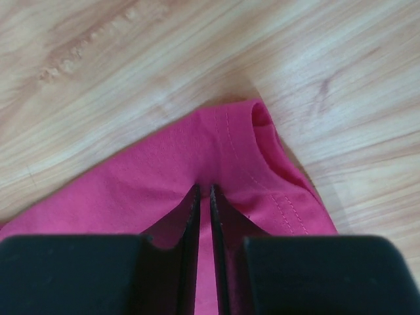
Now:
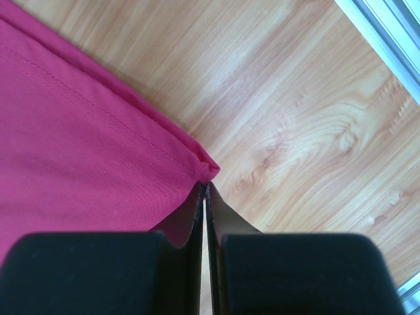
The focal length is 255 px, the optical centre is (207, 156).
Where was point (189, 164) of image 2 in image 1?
moved
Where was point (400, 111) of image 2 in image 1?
out of view
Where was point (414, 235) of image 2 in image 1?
out of view
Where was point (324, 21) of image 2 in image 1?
out of view
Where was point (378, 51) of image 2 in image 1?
out of view
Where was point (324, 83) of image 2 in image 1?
out of view
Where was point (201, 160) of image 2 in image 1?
moved
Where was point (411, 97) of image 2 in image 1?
out of view
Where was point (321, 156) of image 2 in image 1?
out of view
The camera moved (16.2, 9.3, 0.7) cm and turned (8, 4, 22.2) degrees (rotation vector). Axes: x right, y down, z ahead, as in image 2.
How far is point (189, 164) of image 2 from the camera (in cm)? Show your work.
Match in image 1: it moved, so can't triangulate
Depth ≈ 14.9 cm
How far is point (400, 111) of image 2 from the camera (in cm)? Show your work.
Match in image 1: out of view, so can't triangulate
Depth ≈ 18.0 cm
